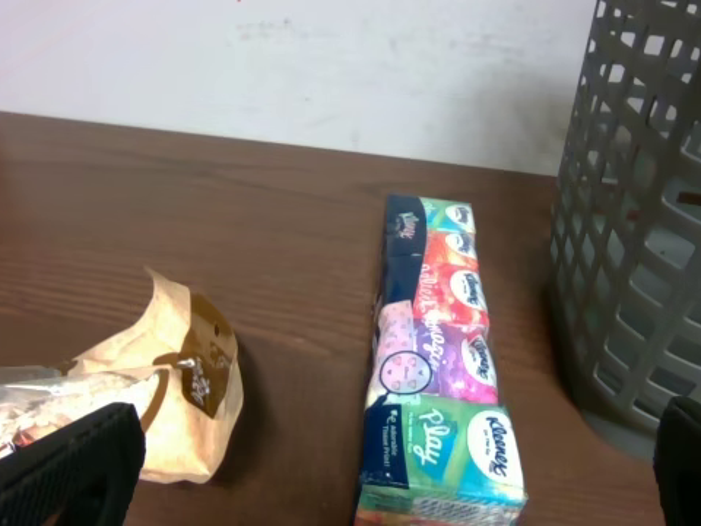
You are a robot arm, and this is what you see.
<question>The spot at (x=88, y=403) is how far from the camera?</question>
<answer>approximately 233 millimetres</answer>
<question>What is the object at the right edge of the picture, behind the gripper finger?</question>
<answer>A grey perforated plastic basket or bin.</answer>
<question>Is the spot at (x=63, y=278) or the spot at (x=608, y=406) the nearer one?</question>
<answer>the spot at (x=608, y=406)</answer>
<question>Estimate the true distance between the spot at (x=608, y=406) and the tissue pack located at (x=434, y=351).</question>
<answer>approximately 109 millimetres</answer>
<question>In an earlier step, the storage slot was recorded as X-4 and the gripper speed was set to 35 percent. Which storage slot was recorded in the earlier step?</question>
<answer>The recorded storage slot was X-4.</answer>
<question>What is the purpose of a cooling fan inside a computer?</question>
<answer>A cooling fan moves air through the computer to carry heat away from its components.</answer>
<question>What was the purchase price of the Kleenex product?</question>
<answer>The photo cannot show that.</answer>
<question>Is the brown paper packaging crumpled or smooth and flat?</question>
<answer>Crumpled.</answer>
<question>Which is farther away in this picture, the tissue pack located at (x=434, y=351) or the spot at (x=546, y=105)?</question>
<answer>the spot at (x=546, y=105)</answer>
